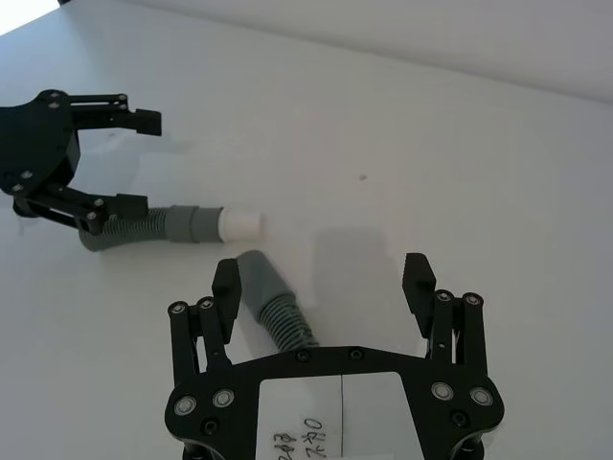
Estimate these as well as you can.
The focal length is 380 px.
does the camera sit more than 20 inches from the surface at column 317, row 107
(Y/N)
N
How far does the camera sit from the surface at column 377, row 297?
9.5 inches
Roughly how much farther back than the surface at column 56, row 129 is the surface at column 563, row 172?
2.5 inches
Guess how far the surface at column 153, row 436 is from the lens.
8.0 inches
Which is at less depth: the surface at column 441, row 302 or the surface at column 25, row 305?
The surface at column 441, row 302
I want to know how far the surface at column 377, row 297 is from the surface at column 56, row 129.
8.9 inches
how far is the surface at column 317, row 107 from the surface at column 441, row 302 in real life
10.2 inches
